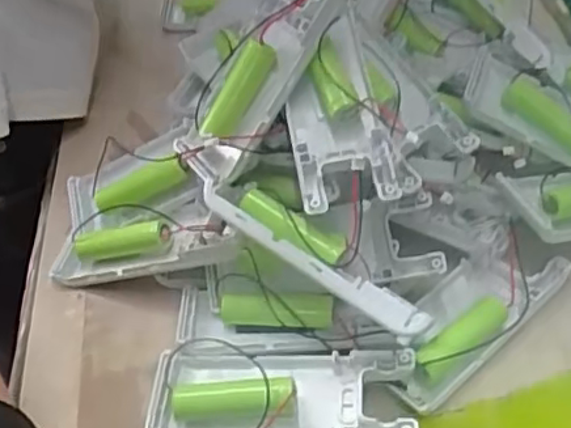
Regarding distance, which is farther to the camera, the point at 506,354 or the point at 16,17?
the point at 16,17

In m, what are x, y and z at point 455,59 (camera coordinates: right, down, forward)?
(0.089, -0.083, 0.389)

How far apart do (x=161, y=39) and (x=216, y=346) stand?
28.9 cm

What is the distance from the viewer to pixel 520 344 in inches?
12.78

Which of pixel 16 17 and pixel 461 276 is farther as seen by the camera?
pixel 16 17

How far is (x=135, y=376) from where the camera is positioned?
321mm

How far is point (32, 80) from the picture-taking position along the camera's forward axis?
0.415 m

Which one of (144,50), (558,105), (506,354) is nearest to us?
(506,354)

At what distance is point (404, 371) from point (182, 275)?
114 millimetres

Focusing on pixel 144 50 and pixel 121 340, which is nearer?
pixel 121 340

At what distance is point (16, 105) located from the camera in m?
0.414

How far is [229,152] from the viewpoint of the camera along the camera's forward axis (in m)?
0.342

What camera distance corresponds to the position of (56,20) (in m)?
0.417

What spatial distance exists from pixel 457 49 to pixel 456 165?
0.295ft

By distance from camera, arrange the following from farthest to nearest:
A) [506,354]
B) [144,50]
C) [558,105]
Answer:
[144,50]
[558,105]
[506,354]

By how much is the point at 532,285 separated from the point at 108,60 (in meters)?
0.368

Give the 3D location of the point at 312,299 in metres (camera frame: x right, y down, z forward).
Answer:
(0.011, 0.037, 0.327)

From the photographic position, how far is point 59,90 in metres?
0.425

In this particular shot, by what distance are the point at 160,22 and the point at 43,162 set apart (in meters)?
0.150

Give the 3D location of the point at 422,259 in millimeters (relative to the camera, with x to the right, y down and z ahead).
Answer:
(59, 19, 321)

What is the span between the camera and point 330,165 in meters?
0.303

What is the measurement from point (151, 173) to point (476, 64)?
0.172 m

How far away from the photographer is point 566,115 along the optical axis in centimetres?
37.1
